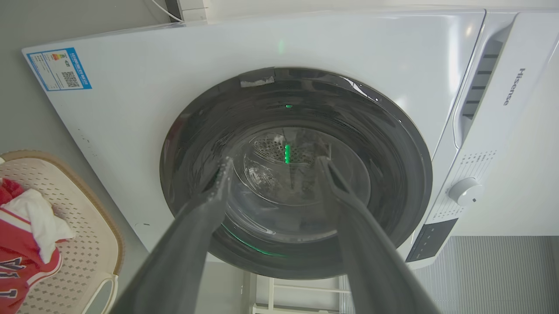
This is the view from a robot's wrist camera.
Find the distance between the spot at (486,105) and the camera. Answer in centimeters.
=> Close to 31.5 cm.
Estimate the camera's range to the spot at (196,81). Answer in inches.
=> 13.0 in from the camera.
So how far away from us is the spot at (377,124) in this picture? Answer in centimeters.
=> The depth is 30.7 cm.
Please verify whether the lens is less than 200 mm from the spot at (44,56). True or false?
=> False.
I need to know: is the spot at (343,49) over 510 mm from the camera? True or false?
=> False.
